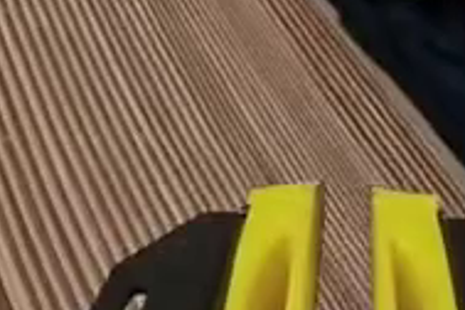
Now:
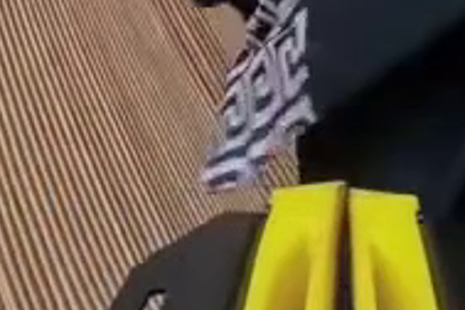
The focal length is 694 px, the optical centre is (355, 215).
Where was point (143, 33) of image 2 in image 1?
out of view
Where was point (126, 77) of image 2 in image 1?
out of view
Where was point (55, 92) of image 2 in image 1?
out of view
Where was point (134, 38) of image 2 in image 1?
out of view
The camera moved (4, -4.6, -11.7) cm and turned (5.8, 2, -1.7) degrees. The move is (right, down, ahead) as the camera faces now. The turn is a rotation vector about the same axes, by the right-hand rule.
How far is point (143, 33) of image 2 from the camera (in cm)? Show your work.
Same point in image 1: out of view, so can't triangulate
Estimated depth ≈ 78.1 cm
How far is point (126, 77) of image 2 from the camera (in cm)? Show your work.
Same point in image 1: out of view, so can't triangulate
Estimated depth ≈ 70.2 cm
